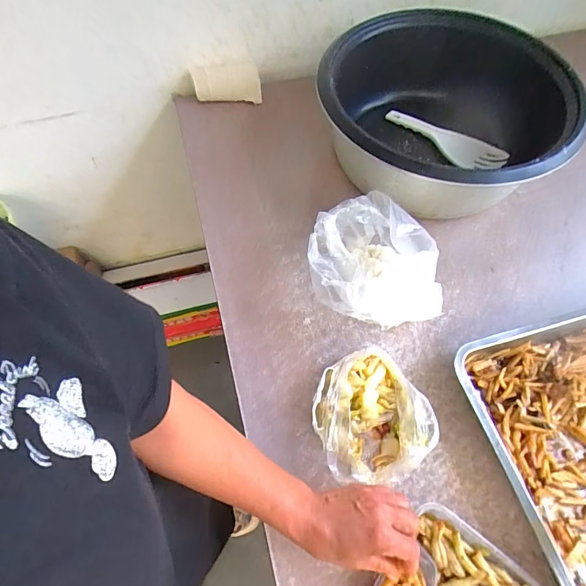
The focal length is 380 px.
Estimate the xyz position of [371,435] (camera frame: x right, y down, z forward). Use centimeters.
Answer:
(10.6, 19.1, 50.7)

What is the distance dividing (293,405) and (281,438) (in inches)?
1.85

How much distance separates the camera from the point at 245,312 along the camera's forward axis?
1.962 ft

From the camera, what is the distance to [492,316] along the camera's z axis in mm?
602

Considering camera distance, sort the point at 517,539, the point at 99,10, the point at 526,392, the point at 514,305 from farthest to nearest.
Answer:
1. the point at 99,10
2. the point at 514,305
3. the point at 526,392
4. the point at 517,539

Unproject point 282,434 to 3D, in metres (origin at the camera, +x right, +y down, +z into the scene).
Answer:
(-0.014, 0.189, 0.503)

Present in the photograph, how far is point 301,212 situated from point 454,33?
0.47 meters

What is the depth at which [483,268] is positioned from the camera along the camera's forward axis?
63.4 centimetres

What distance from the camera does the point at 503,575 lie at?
415 millimetres

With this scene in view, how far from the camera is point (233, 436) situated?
0.39 meters

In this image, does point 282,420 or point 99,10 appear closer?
point 282,420

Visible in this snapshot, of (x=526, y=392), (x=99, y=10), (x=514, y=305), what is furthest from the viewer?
(x=99, y=10)

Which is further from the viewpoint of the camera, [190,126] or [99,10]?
[190,126]

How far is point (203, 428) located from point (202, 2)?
2.068 feet

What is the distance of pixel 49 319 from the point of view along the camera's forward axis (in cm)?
22.4

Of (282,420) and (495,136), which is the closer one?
(282,420)

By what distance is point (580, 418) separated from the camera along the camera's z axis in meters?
0.51

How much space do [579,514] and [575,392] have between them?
149 millimetres

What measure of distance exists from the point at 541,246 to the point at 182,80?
770 mm

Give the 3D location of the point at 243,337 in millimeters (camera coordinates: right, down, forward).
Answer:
(-75, 67, 569)

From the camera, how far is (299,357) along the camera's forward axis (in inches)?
21.61

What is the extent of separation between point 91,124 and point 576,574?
116.2 centimetres

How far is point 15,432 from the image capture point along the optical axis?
0.567ft
